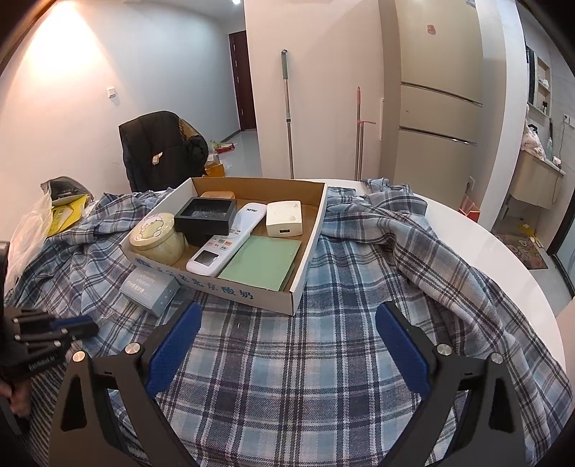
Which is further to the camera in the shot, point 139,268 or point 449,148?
point 449,148

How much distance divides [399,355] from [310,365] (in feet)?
0.334

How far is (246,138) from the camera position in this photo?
3543 millimetres

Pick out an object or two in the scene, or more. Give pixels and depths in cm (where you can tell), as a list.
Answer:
- black tray [206,216]: 25.6 cm
- white remote [223,246]: 24.9 cm
- round white table [503,259]
- blue plaid shirt [323,359]: 16.1 cm
- green notebook [261,262]: 24.1 cm
- white adapter [284,218]: 27.2 cm

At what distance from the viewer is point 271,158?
65.41 inches

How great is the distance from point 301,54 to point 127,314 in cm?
165.4

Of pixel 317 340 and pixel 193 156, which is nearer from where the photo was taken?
pixel 317 340

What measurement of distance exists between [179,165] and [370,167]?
4.549ft

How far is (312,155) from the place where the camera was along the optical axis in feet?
5.197

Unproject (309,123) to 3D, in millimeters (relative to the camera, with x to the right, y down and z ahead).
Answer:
(165, -841, 1427)

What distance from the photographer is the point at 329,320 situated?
18.8cm

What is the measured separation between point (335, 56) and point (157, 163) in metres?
1.402

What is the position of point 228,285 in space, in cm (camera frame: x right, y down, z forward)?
(-5.1, 4.0, 18.8)

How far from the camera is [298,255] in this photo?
0.252m

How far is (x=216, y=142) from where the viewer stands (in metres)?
3.218

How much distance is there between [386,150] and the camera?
4.102 ft

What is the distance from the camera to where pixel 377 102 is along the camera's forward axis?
122.3cm

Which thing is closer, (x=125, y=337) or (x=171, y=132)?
(x=125, y=337)
